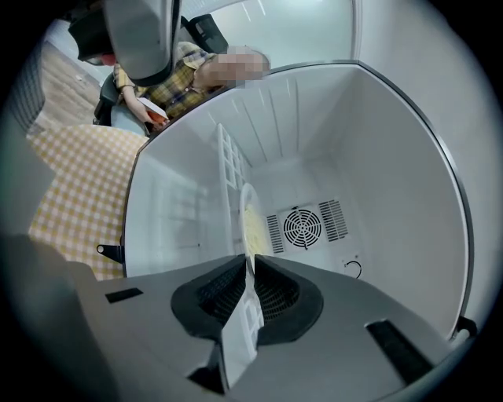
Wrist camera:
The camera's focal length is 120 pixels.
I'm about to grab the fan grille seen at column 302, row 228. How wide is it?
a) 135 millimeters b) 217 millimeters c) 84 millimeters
c
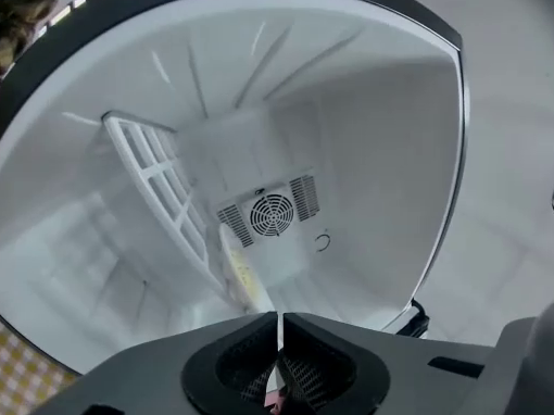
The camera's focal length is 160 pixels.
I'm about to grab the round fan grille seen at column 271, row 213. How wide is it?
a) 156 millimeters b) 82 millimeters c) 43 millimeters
b
